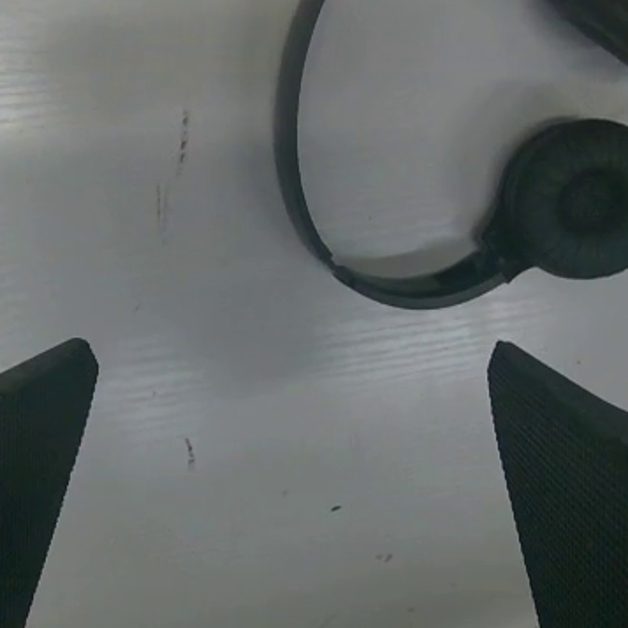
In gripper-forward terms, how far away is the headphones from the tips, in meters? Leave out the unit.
0.128
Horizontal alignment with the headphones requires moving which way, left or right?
right
